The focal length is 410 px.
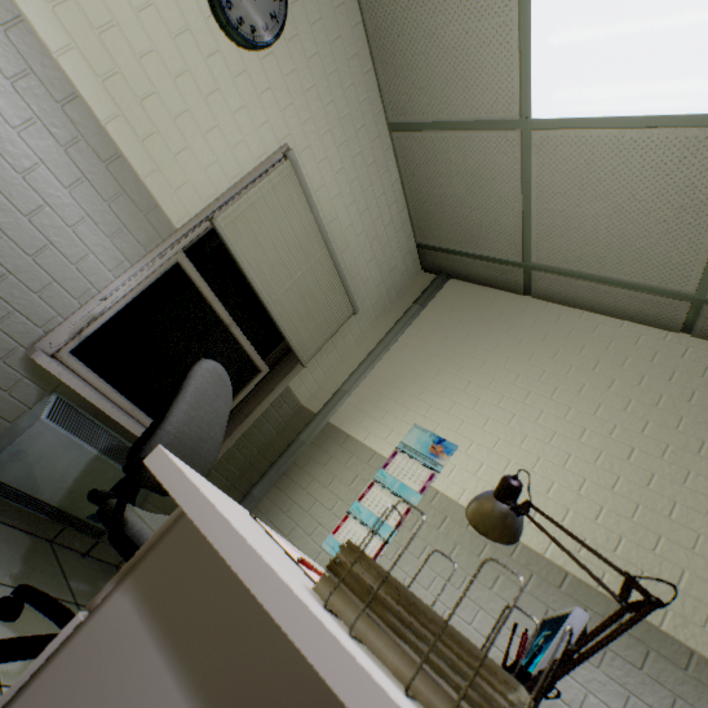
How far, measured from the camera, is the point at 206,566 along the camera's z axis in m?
0.68

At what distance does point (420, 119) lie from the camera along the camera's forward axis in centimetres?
278

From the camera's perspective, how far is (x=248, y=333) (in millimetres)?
2908

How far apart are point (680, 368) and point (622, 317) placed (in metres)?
0.49

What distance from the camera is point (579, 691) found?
1.77m

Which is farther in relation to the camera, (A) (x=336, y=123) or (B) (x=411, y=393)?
(B) (x=411, y=393)

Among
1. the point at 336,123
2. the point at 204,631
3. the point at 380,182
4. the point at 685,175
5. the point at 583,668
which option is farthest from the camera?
the point at 380,182

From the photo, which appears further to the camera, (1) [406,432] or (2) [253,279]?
(1) [406,432]

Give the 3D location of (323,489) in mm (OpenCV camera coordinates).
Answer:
(-210, 914, 2750)

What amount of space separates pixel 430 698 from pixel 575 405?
248 cm

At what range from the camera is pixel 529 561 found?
2.13 meters

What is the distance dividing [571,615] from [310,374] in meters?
2.32

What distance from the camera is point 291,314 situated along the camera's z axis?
9.28 feet

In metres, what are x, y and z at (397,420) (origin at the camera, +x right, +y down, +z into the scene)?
(0.30, 0.48, 2.93)

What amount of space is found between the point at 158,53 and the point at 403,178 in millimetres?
1872

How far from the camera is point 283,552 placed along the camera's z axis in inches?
33.3

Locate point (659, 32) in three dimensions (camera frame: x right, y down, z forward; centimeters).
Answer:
(125, -131, 180)

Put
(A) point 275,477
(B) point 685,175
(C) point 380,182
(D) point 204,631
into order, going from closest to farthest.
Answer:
(D) point 204,631
(B) point 685,175
(A) point 275,477
(C) point 380,182

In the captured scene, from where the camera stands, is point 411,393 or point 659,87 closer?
point 659,87

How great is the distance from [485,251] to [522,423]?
1363 millimetres

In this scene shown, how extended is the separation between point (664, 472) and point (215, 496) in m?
2.42

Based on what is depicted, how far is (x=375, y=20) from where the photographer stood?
250 cm

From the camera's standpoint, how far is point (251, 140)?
2284mm
